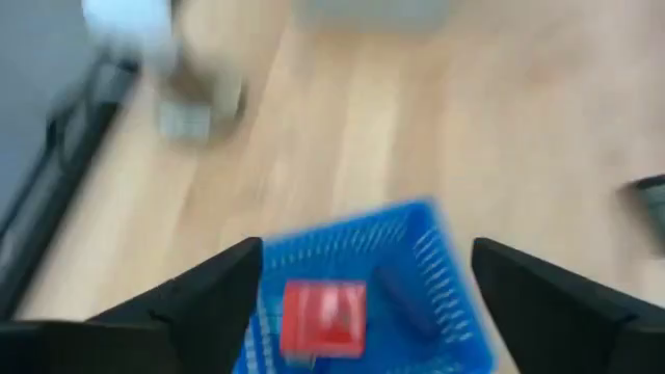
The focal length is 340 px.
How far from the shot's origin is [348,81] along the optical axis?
1.175ft

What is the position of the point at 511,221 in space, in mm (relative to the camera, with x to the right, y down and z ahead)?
(148, 26, 280)

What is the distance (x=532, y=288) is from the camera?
7.8 centimetres

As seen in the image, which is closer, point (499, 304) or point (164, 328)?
point (164, 328)

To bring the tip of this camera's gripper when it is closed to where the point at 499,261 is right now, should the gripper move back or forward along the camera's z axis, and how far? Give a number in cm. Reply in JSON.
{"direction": "back", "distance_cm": 1.9}

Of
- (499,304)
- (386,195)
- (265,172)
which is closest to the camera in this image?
(499,304)

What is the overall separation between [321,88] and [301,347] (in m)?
0.252

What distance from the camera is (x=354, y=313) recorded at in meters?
0.224

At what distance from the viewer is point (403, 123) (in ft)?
1.083

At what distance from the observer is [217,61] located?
367 mm

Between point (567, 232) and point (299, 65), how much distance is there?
30.5 cm

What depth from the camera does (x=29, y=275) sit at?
11.75 inches

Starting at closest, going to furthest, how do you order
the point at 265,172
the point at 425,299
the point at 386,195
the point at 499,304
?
1. the point at 499,304
2. the point at 425,299
3. the point at 386,195
4. the point at 265,172

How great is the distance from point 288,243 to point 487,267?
169mm

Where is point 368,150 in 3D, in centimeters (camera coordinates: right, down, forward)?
(3.2, -3.8, 32.2)

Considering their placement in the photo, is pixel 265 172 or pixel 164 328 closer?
pixel 164 328

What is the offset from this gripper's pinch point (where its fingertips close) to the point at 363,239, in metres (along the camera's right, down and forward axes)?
(0.012, 0.019, 0.153)

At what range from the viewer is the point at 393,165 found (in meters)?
0.313

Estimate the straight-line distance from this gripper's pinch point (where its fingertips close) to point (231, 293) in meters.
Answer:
0.045

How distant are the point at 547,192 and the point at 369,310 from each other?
0.598ft

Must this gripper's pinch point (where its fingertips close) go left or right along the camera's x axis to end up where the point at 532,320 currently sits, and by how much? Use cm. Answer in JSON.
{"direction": "right", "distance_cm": 3.7}

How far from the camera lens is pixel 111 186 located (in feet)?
1.105

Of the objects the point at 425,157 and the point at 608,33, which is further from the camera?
the point at 608,33

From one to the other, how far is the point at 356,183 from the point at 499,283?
0.222m

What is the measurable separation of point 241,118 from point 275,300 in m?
0.190

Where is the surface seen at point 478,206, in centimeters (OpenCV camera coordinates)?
(12.3, 1.4, 28.9)

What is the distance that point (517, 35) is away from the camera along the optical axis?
359 millimetres
